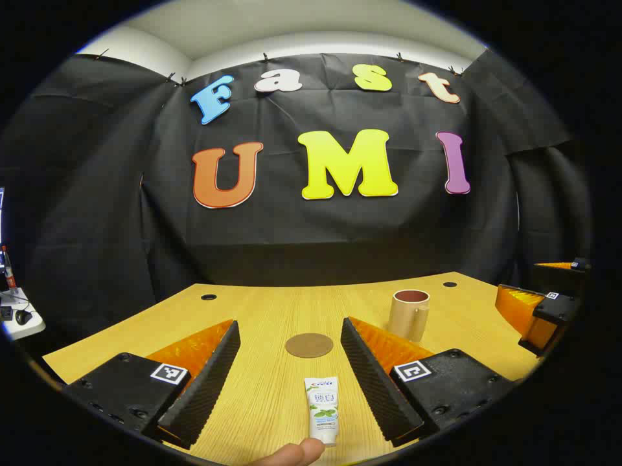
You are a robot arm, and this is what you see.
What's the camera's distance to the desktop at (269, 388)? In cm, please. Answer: It's about 20.5 cm away.
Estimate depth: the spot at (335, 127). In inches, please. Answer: 27.6 in.
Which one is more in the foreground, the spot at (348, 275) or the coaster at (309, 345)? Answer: I'd say the coaster at (309, 345).
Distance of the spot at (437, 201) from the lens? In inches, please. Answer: 26.5 in, roughly.
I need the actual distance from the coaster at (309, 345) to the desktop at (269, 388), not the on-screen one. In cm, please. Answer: That's roughly 13.6 cm.
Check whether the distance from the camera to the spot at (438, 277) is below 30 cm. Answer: nope
